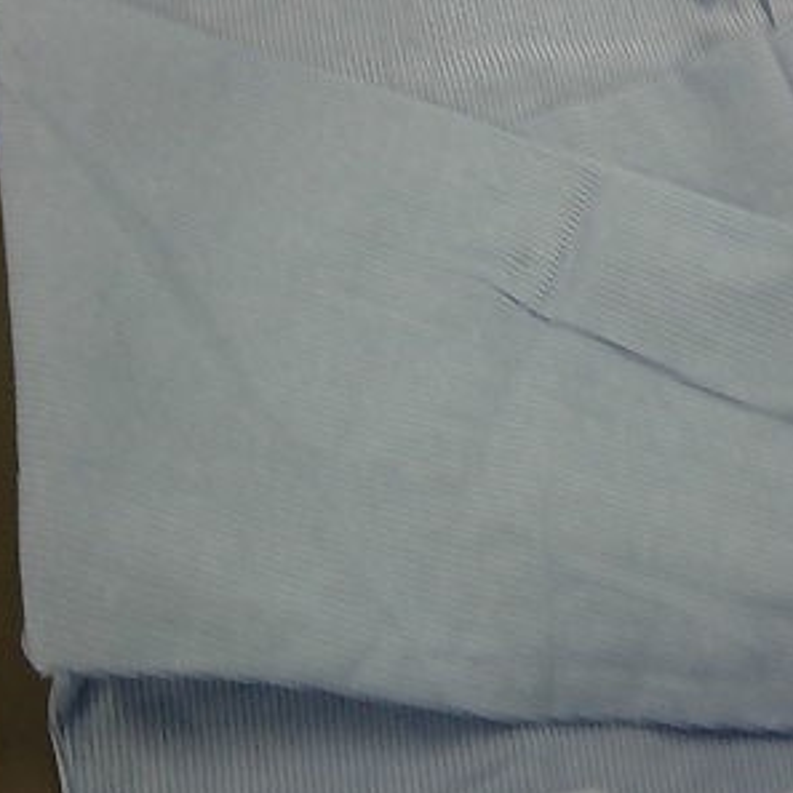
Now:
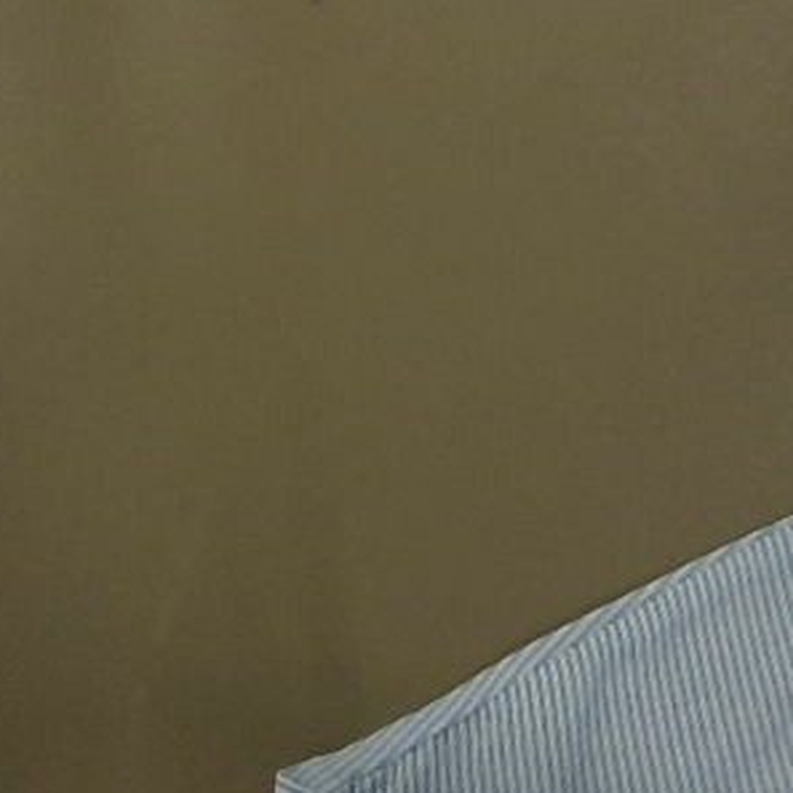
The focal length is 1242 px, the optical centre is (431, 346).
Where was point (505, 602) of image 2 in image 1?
out of view
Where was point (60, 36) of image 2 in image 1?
out of view
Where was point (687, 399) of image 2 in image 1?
out of view
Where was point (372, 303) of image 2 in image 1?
out of view
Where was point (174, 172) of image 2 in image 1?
out of view
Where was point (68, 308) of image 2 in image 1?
out of view
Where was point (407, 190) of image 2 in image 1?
out of view
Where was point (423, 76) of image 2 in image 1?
out of view
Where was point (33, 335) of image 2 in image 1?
out of view
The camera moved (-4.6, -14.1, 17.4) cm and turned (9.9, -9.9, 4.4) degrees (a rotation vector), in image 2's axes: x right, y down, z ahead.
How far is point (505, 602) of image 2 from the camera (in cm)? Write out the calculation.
Match in image 1: out of view, so can't triangulate
Depth by eye ~ 29.3 cm
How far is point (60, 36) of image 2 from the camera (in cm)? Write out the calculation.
Match in image 1: out of view, so can't triangulate
Depth by eye ~ 37.9 cm
